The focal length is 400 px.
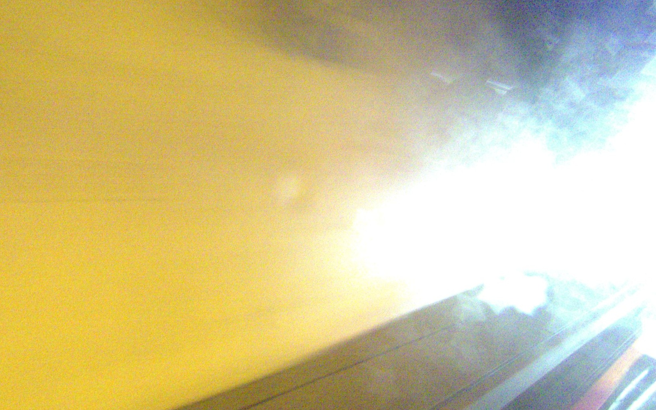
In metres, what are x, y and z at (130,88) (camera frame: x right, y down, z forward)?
(-1.21, -0.69, 2.40)

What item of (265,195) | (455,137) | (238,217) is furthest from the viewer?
(455,137)

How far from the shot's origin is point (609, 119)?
23537 mm

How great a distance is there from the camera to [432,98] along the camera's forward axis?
502 cm

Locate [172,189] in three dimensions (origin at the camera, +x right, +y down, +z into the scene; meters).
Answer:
(-1.02, -0.10, 2.59)

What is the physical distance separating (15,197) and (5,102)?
0.47m

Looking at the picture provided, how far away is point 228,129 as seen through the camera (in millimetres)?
2847

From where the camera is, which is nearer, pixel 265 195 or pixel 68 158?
pixel 68 158

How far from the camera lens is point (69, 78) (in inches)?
86.1

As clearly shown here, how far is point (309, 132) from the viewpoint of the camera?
3.47 metres

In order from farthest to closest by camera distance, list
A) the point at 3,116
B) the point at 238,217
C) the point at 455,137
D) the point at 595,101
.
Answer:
the point at 595,101, the point at 455,137, the point at 238,217, the point at 3,116

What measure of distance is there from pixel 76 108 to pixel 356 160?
8.03ft

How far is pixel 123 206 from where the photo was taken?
239 cm

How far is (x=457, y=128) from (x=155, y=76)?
4271 millimetres

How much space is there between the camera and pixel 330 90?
11.8ft

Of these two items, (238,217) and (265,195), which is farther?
(265,195)

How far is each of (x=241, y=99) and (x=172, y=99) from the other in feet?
1.69

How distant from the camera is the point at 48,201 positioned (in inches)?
83.8

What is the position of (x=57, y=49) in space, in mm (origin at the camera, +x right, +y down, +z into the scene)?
(-1476, -814, 2121)

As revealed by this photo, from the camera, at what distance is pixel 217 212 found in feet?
9.14

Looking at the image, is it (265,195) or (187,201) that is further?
(265,195)

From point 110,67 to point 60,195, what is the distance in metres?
0.77

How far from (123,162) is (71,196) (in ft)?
1.13
